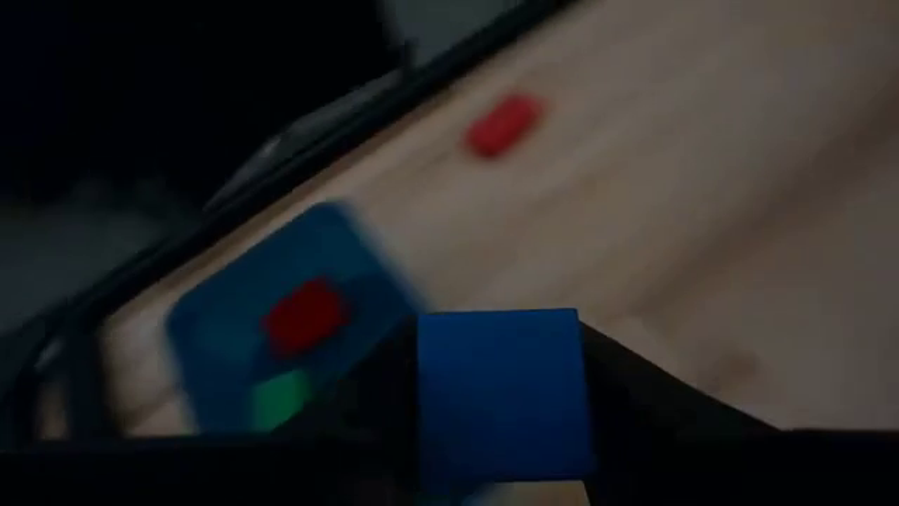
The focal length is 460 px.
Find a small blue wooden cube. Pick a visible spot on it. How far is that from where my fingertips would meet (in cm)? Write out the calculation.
Where the fingertips would meet: at (494, 336), depth ~ 11.0 cm
Small blue wooden cube: at (503, 409), depth ~ 7.4 cm
Forward = object depth - fingertip depth = 7.4 - 11.0 = -3.6 cm
Right of the fingertips ~ -0.2 cm
Down from the fingertips ~ 0.6 cm
Distance = sqrt(forward**2 + right**2 + down**2) = sqrt((-3.6)**2 + (-0.2)**2 + 0.6**2) = 3.7 cm
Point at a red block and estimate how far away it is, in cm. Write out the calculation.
Pixel: (306, 316)
Opposite edges: (270, 340), (338, 294)
Size in the image = sqrt((338 - 270)**2 + (340 - 294)**2) = 82 px
Actual size ~ 5.2 cm
Distance = focal length * actual size / size in the image = 460 * 5.2 / 82 = 29.2 cm
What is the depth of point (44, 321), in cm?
33.8
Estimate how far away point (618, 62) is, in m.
0.369
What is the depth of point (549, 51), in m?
0.394
